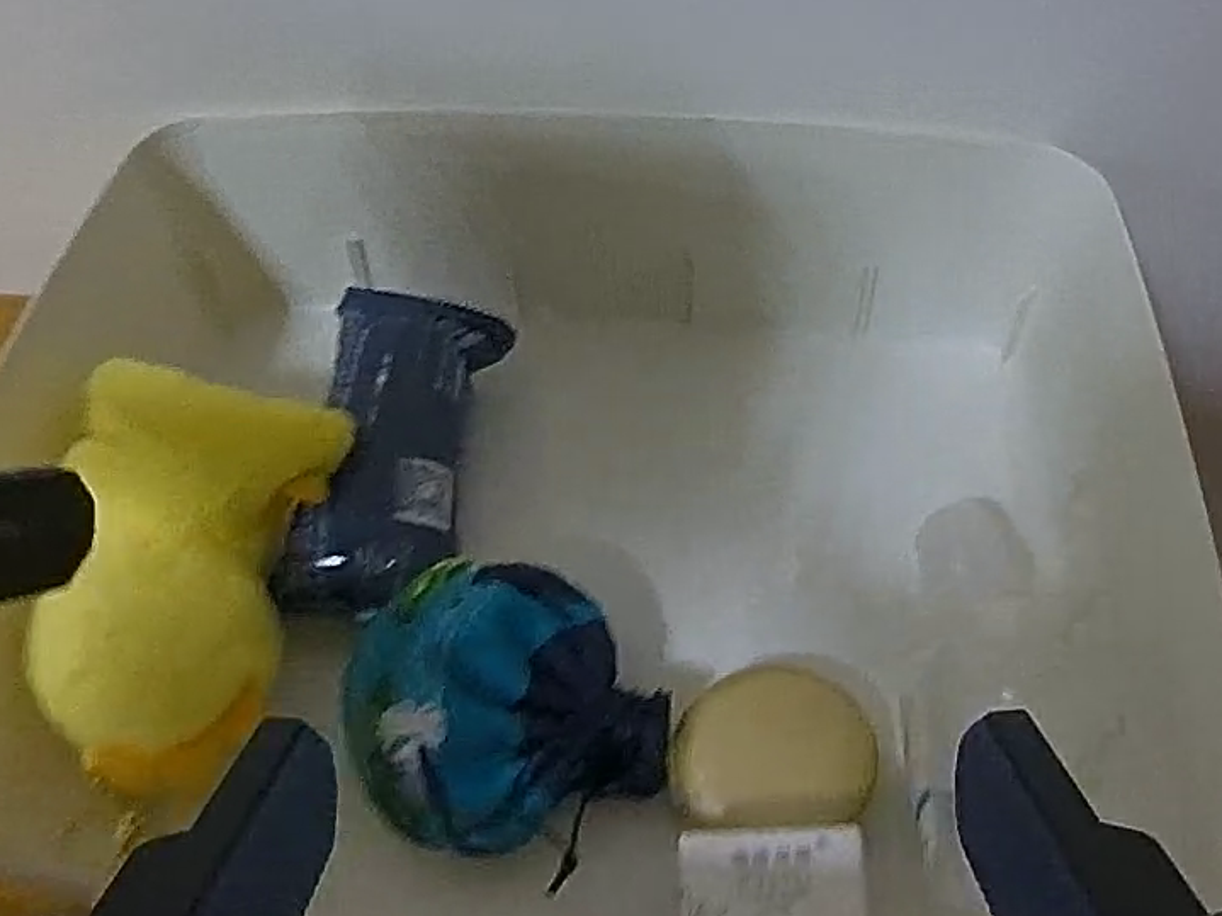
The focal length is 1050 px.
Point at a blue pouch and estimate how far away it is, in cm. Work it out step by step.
Position in the image: (488, 707)
Endpoints: (446, 564), (546, 822)
Size in pixels = √((546 − 446)² + (822 − 564)²) = 277 px
True size ≈ 7.1 cm
Distance = focal length × true size ÷ size in pixels = 1050 × 7.1 ÷ 277 = 26.9 cm
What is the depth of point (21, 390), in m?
0.26
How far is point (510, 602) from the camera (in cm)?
25.9
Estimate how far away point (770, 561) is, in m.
0.29
